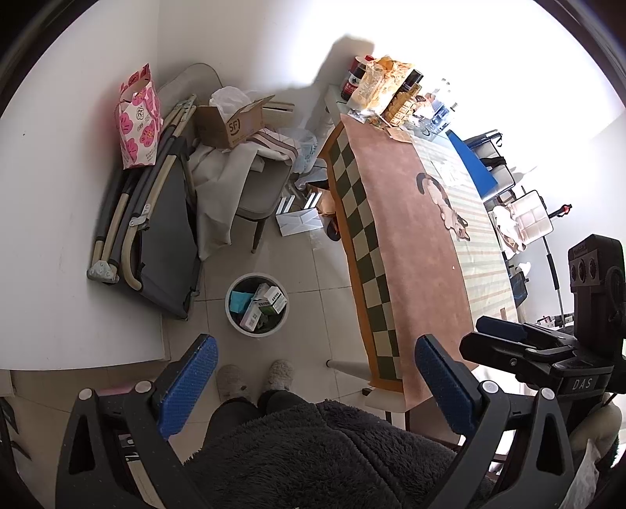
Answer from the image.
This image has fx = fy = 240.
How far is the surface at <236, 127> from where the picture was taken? Around 25.7 inches
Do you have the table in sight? Yes
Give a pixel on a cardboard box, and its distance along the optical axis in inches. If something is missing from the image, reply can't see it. <231, 125>, 24.8 inches
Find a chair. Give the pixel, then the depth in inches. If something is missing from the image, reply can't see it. <258, 196>, 33.0 inches
